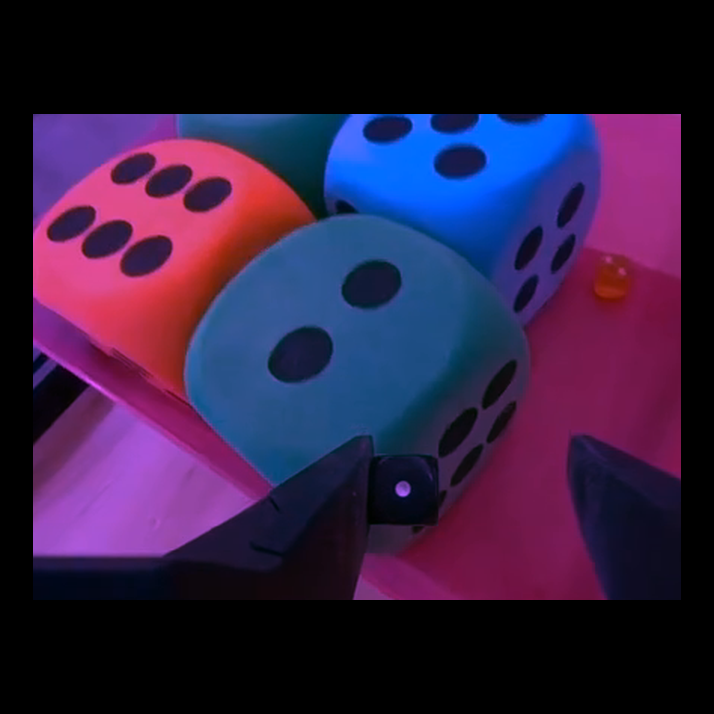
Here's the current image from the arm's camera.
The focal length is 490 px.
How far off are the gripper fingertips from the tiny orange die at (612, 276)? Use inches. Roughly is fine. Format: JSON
{"estimate_in": 5}
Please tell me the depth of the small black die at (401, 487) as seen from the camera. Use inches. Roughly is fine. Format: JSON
{"estimate_in": 4}
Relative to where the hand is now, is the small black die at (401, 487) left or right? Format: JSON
{"estimate": "left"}
